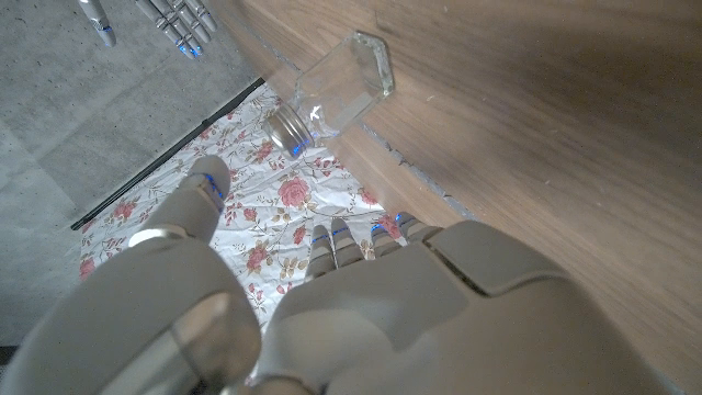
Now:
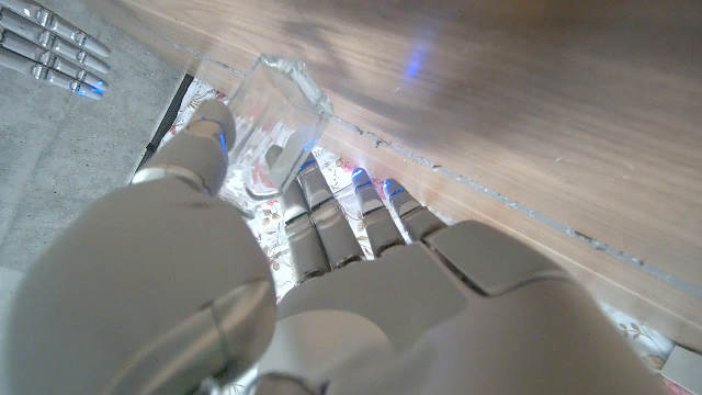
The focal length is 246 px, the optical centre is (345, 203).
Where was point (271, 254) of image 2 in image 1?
[269, 248]
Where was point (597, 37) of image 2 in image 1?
[572, 47]
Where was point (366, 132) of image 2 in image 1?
[395, 150]
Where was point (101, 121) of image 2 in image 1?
[178, 86]
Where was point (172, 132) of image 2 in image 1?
[228, 118]
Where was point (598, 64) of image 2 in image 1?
[574, 72]
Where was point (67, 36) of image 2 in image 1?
[193, 7]
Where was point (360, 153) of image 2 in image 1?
[383, 179]
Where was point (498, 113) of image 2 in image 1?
[504, 125]
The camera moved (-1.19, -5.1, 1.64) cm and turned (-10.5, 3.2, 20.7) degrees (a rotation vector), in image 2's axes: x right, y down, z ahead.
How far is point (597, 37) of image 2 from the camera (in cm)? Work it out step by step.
Match in image 1: (572, 47)
Lens distortion: small, but non-square pixels can throw off triangulation
Depth ≈ 5.9 cm
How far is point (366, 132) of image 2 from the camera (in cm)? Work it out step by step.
Match in image 1: (395, 150)
Lens distortion: small
With the camera's turn undone = (395, 150) rotated by (10.5, -3.2, -20.7) degrees = (352, 89)
Disparity in y = 89 - 132 = -43 px
Pixels from centre = 89 - 203 = -114 px
Depth = (focal length × move down - pixels from centre × move ahead) / disparity = (246 × (-5.1) - (-114) × 1.64) / (-43) = (-1254.6 - (-186.96)) / (-43) = -1067.64 / (-43) = 24.8 cm
